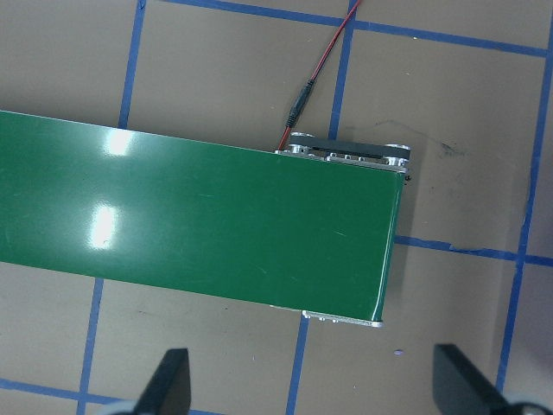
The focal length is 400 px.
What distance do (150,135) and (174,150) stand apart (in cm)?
2.8

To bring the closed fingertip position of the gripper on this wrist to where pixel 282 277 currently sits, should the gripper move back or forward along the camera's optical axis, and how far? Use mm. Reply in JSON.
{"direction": "forward", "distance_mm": 238}

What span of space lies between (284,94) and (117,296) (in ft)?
1.004

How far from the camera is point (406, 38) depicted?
461 millimetres

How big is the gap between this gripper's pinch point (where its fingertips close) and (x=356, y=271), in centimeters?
24.6

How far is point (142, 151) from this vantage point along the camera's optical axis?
15.68 inches

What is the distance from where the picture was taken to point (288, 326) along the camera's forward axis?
18.38 inches

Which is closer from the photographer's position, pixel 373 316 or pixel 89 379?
pixel 373 316

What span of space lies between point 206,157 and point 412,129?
0.787 feet

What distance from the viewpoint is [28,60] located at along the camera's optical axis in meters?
0.464

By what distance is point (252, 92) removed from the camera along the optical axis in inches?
18.24

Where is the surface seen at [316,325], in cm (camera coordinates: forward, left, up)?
(46.7, -4.1, -14.1)

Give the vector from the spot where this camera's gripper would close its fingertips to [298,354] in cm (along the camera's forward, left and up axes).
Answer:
(30.8, -0.9, -11.5)

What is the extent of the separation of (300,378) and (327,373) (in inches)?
1.26

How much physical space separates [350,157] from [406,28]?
181 millimetres

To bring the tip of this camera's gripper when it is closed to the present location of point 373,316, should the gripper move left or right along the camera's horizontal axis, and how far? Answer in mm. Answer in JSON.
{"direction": "right", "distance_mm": 81}

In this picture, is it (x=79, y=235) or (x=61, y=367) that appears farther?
(x=61, y=367)

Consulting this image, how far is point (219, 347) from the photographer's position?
0.468 metres

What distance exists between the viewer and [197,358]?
468 mm

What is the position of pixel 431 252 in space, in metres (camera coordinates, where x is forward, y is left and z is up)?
(0.465, -0.175, -0.055)

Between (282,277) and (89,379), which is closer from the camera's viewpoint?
(282,277)

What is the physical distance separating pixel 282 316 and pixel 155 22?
1.220 ft

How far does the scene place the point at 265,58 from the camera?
1.517 feet

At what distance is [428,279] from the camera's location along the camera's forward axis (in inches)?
18.34

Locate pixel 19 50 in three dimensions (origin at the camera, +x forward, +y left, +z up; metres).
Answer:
(0.463, 0.307, 0.180)
